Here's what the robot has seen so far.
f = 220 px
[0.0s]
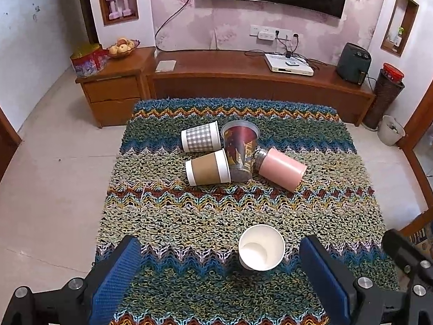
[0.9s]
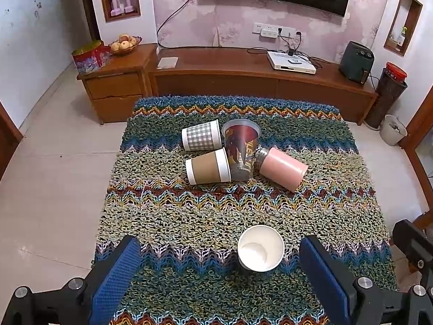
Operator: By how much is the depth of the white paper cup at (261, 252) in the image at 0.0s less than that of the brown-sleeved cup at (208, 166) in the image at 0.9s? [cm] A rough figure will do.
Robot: 8 centimetres
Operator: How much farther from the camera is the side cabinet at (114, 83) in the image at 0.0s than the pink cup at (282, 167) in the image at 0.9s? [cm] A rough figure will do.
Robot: 76 centimetres
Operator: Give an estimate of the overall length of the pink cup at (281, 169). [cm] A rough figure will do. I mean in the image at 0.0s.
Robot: 11 centimetres
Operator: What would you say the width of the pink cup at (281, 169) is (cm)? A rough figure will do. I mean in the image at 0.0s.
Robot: 6 centimetres
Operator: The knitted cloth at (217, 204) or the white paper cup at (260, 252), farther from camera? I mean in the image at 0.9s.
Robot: the knitted cloth
